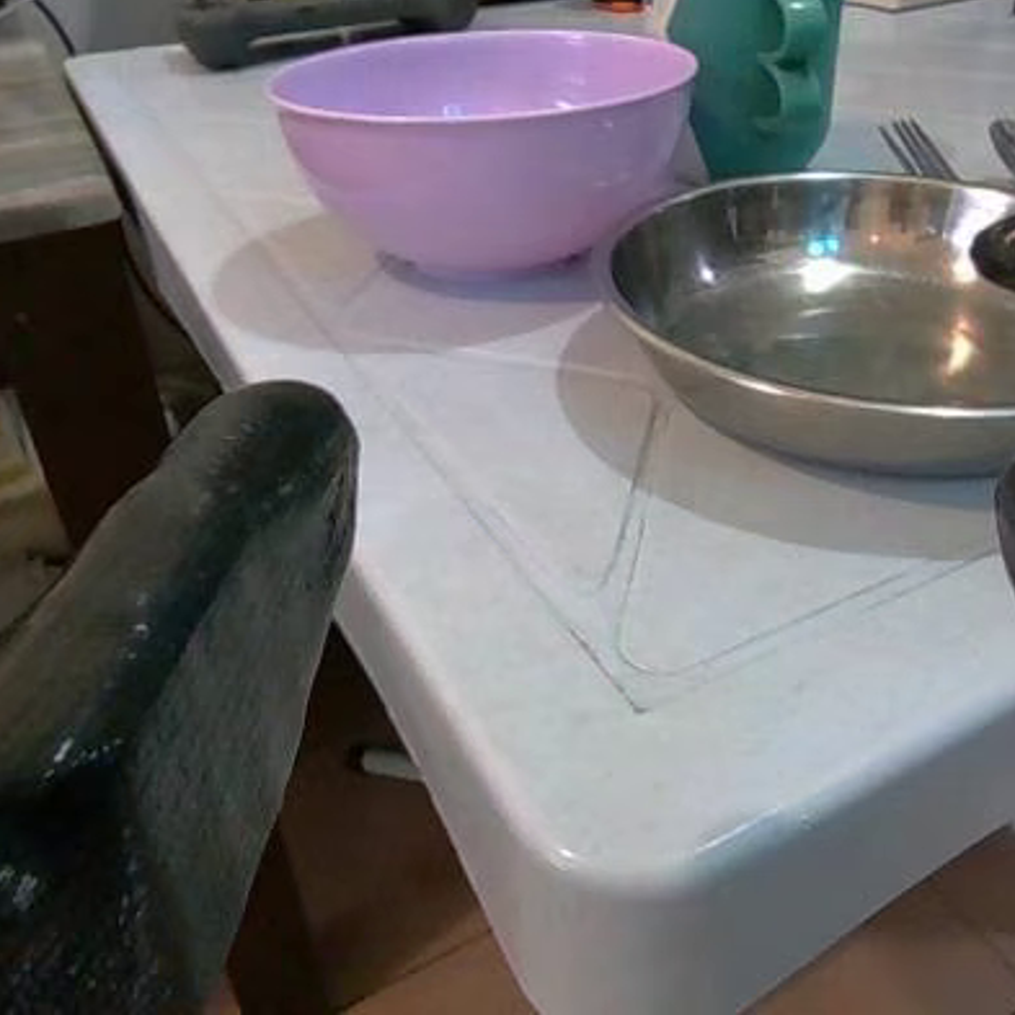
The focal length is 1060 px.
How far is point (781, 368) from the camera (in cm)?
29.6
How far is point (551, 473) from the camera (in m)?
0.254
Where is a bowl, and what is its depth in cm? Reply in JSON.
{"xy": [494, 151], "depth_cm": 29.6}
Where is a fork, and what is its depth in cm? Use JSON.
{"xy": [907, 138], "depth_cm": 40.7}
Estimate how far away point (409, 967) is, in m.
0.862
